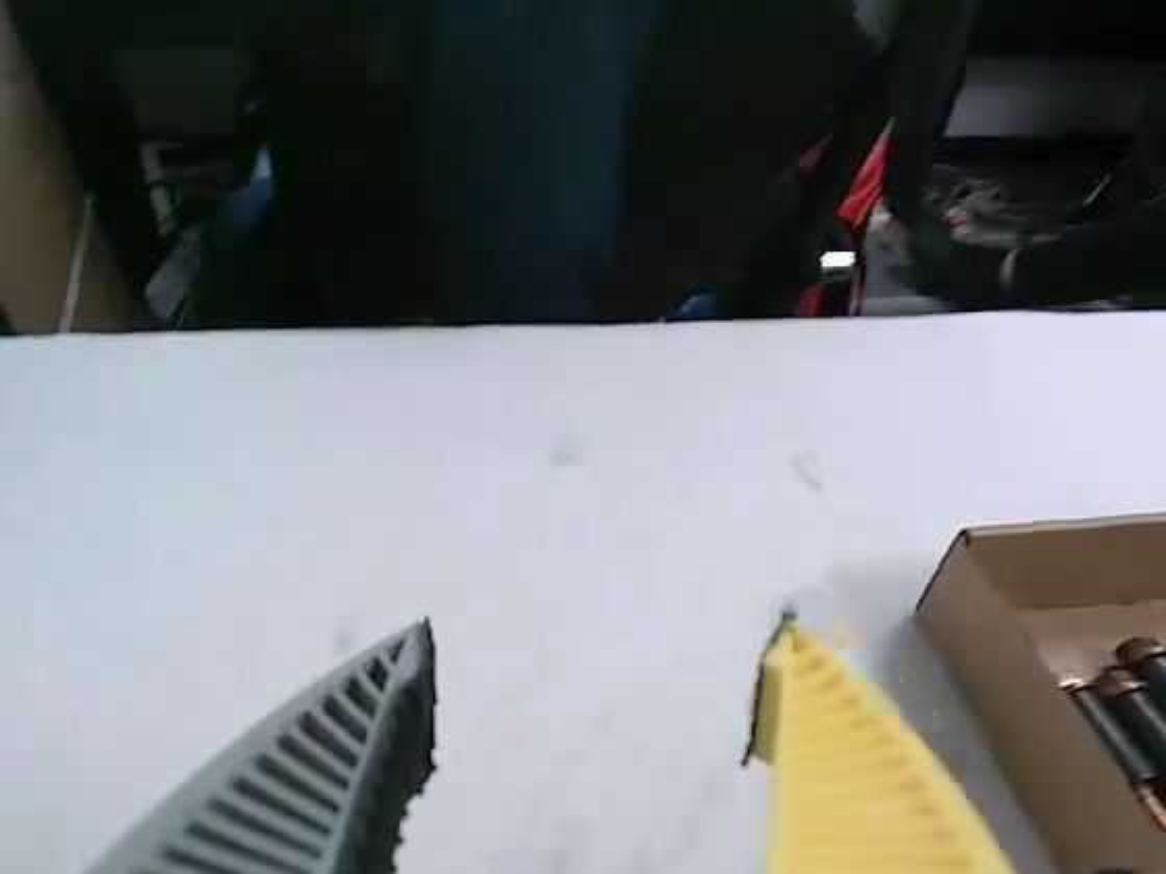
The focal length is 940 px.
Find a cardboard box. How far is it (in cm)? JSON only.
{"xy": [1071, 604], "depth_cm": 37.5}
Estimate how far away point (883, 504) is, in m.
0.418
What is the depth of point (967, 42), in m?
1.759
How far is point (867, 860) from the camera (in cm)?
8.8
